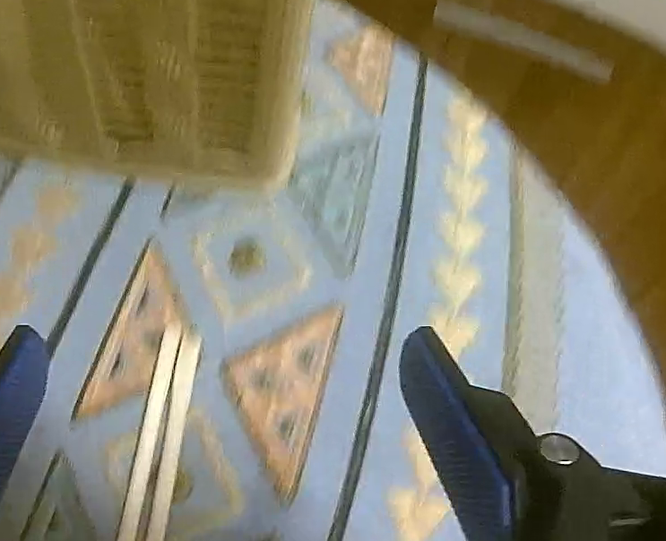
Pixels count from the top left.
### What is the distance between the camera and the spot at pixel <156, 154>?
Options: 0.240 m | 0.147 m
0.240 m

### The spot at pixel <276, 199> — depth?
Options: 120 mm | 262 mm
262 mm

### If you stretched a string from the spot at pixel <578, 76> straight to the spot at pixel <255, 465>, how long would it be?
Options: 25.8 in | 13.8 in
13.8 in

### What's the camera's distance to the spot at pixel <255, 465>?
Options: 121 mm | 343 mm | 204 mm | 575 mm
204 mm

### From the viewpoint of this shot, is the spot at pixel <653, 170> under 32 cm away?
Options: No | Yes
No

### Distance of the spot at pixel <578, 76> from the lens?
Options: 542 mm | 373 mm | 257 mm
373 mm

